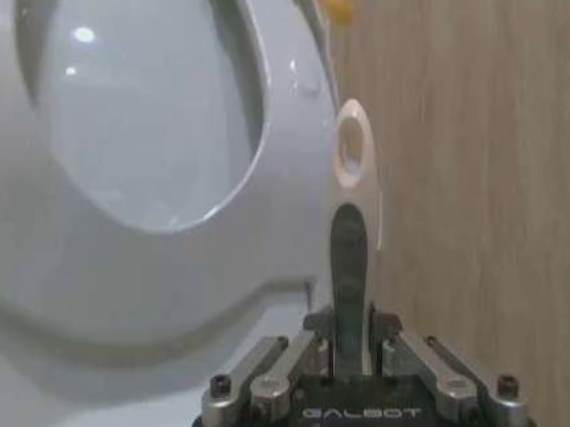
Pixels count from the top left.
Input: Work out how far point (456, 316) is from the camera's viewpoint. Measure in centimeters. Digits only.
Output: 68.0
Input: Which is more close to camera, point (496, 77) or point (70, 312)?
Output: point (70, 312)
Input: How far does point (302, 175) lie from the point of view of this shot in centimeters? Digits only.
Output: 42.9
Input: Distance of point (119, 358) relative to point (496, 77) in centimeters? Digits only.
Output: 59.0
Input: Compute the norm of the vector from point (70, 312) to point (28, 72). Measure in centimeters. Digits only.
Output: 16.7
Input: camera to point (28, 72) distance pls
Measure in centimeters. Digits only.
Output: 39.0
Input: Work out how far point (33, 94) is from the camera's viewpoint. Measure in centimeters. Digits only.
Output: 39.0
